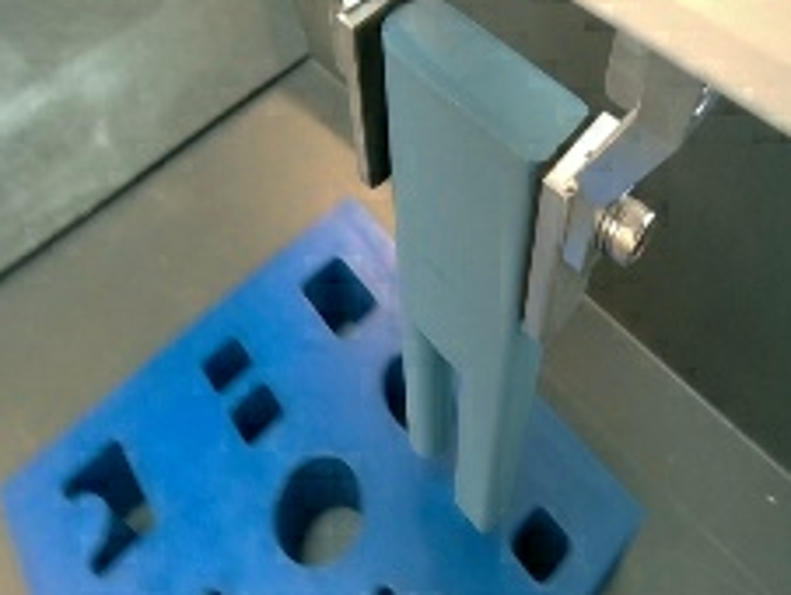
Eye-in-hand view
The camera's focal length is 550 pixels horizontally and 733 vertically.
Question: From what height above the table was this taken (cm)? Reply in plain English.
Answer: The camera is 29.6 cm above the table.

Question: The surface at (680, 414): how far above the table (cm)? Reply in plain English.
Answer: Measured up from the table, the surface at (680, 414) is at 0.0 cm.

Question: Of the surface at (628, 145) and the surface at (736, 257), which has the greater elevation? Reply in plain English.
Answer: The one that's higher is the surface at (628, 145).

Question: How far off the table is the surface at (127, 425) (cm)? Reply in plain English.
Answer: The surface at (127, 425) is 4.7 cm above the table.

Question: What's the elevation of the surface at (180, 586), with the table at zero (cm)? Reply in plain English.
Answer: Relative to the table, the height of the surface at (180, 586) is 4.8 cm.

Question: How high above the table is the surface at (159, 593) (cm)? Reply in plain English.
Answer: Relative to the table, the height of the surface at (159, 593) is 4.8 cm.

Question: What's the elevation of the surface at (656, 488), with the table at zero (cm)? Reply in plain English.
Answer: The surface at (656, 488) is 0.0 cm above the table.

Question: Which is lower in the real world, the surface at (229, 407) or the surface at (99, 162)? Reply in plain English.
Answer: Of the surface at (229, 407) and the surface at (99, 162), the surface at (99, 162) is lower.

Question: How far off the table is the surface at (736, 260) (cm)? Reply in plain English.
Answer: Relative to the table, the height of the surface at (736, 260) is 7.1 cm.

